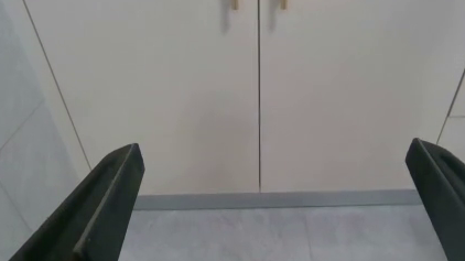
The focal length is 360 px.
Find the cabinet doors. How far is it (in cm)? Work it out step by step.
Position in the image: (339, 78)
Endpoints: (260, 79), (457, 79)
Apparent span = 457 - 260 = 197 px
Physical span ≈ 39.8 cm
Distance = focal length * physical span / apparent span = 360 * 39.8 / 197 = 72.7 cm
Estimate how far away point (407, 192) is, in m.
0.995
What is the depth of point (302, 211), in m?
1.045
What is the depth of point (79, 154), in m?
0.839
